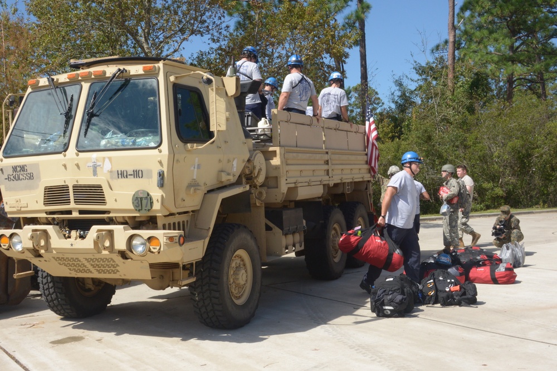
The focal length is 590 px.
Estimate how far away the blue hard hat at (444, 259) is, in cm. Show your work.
Edges: (435, 260), (451, 260)
Physical span ≈ 22.6 cm
Apparent span = 451 − 435 = 16 px
Distance from the camera = focal length × physical span / apparent span = 590 × 22.6 / 16 = 833.4 cm
